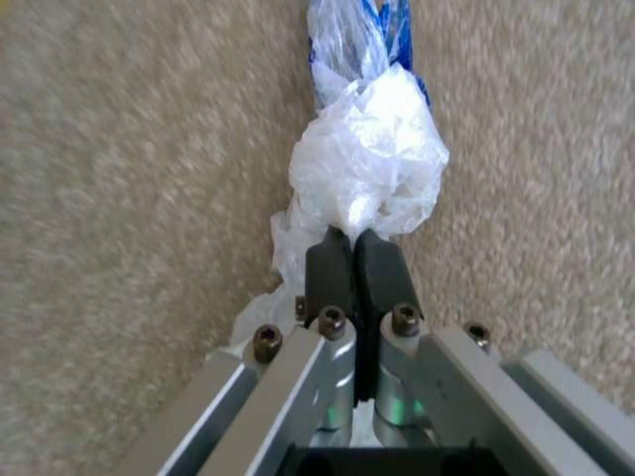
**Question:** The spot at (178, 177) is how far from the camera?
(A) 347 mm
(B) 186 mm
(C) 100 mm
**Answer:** B

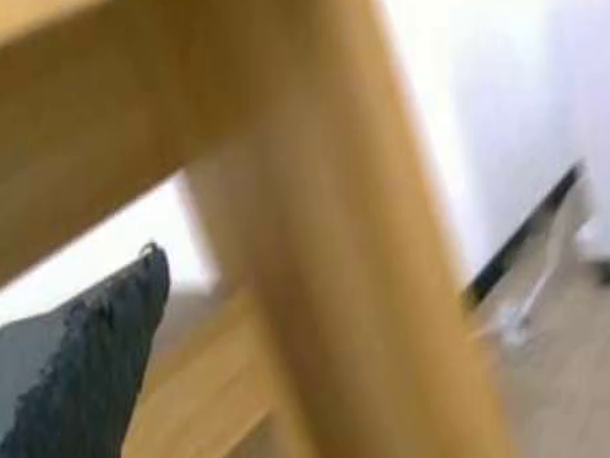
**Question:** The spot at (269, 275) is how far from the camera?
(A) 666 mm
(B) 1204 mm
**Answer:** A

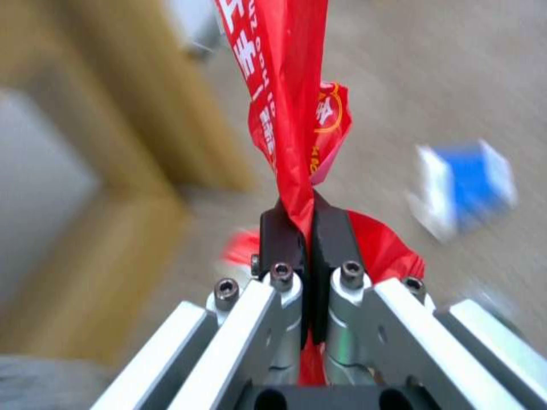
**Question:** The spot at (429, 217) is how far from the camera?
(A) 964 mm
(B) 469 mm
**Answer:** B

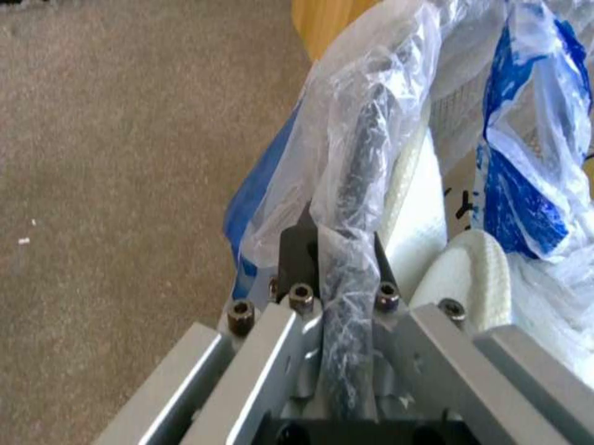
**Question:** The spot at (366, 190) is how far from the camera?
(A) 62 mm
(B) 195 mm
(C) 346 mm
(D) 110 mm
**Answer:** D

